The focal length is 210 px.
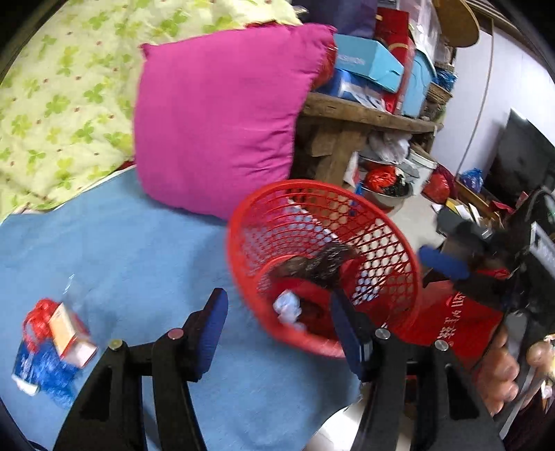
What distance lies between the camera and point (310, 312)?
0.276 metres

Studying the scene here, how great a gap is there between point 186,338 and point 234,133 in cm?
26.7

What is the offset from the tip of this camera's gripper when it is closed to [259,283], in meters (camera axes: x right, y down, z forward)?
(-0.026, 0.037, 0.194)

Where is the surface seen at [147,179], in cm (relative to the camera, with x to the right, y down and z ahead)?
(-27.1, -12.2, 37.4)

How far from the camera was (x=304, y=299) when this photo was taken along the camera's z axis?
0.922ft

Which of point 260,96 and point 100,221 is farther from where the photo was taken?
point 100,221

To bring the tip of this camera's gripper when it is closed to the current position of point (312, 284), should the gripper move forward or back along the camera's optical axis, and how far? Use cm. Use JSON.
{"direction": "forward", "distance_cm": 14.6}

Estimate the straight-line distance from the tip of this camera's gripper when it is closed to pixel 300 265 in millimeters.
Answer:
162

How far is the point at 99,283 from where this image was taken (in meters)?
0.267

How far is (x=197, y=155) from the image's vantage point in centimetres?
29.1

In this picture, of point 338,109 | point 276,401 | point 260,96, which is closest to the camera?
point 276,401

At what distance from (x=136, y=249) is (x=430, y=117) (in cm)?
181.6

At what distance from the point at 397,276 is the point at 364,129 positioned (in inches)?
18.09

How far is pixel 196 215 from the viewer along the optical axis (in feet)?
1.361

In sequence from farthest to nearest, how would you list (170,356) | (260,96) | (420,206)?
(420,206) > (260,96) > (170,356)

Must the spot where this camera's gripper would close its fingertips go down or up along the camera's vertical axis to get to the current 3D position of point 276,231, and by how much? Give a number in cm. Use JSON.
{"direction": "up", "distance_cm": 4.5}

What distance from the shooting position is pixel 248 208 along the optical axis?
0.237 metres

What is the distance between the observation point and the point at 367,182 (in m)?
1.117

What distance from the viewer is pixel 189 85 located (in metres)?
0.241

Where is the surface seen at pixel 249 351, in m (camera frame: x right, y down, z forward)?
(-0.037, 0.150, 0.251)

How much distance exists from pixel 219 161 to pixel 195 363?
28.0 cm

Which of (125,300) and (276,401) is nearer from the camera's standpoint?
(276,401)

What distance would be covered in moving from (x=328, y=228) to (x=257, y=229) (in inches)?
4.80

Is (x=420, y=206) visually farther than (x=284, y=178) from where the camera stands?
Yes

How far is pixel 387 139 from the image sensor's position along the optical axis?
2.971 ft

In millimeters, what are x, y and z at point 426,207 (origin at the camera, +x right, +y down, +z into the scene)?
(1258, -253, 1456)

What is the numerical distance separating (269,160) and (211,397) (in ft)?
1.087
